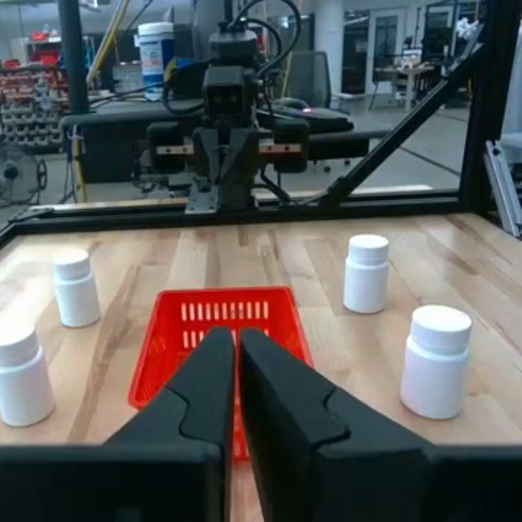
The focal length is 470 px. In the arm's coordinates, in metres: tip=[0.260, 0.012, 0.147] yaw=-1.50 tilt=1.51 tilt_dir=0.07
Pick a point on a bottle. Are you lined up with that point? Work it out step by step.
Bottle: at (441, 325)
Where the gripper would land if lowered vertically: below the picture
Gap right in the picture: about 0.123 m
Gap up in the picture: about 0.135 m
Picture right, in the arm's axes = (cos(yaw), sin(yaw)) = (cos(-1.50), sin(-1.50)) = (0.071, -0.997)
Picture up, in the arm's axes = (-sin(yaw), cos(yaw)) = (0.997, 0.071)
Move = gap right * picture right + gap up * picture up = 0.123 * (0.071, -0.997) + 0.135 * (0.997, 0.071) = (0.143, -0.113) m
Goal = tip + move = (0.260, 0.012) + (0.143, -0.113) = (0.403, -0.101) m
Distance to move = sqrt(0.143^2 + (-0.113)^2) = 0.182 m
Lined up (within 0.02 m)? 0.182 >= 0.02, so no
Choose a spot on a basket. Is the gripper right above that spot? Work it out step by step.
Basket: at (183, 324)
Where the gripper would land if lowered vertically: below the picture
Gap right in the picture: about -0.025 m
Gap up in the picture: about 0.208 m
Picture right, in the arm's axes = (cos(yaw), sin(yaw)) = (cos(-1.50), sin(-1.50)) = (0.071, -0.997)
Picture up, in the arm's axes = (-sin(yaw), cos(yaw)) = (0.997, 0.071)
Move = gap right * picture right + gap up * picture up = -0.025 * (0.071, -0.997) + 0.208 * (0.997, 0.071) = (0.206, 0.040) m
Goal = tip + move = (0.260, 0.012) + (0.206, 0.040) = (0.466, 0.052) m
Distance to move = sqrt(0.206^2 + 0.040^2) = 0.210 m
Lined up (within 0.02 m)? 0.210 >= 0.02, so no
